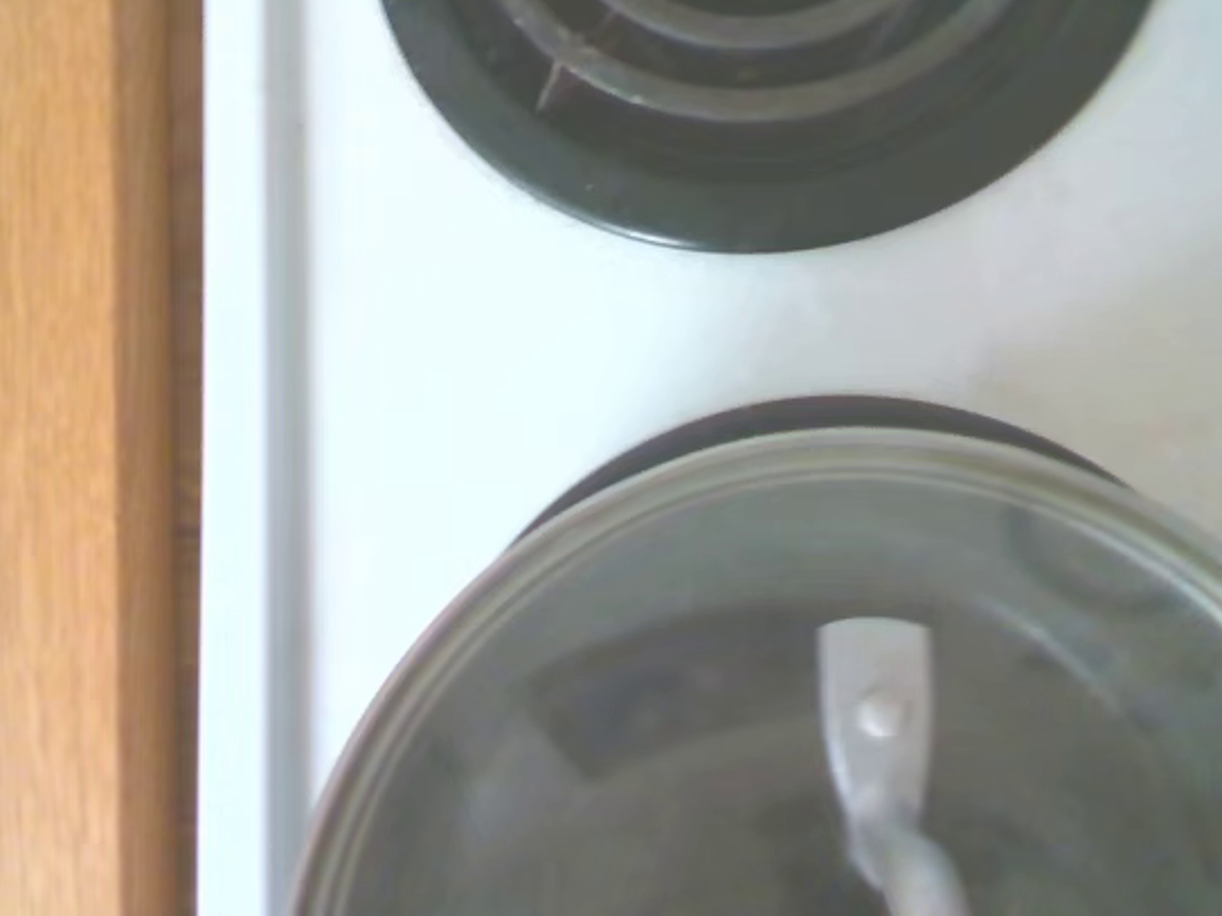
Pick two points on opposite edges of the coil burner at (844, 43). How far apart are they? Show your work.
Real span ≈ 17.0 cm
Edge pixels: (399, 43), (1126, 43)
Span in the image = 1126 - 399 = 727 px
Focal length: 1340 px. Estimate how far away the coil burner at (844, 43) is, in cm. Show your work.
Distance = focal length × real span / span in the image = 1340 × 17.0 / 727 = 31.3 cm
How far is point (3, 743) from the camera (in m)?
0.316
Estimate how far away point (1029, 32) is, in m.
0.313
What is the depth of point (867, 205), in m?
0.312
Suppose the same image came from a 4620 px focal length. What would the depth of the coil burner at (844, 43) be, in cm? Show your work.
Distance = focal length × real span / span in the image = 4620 × 17.0 / 727 = 108.0 cm
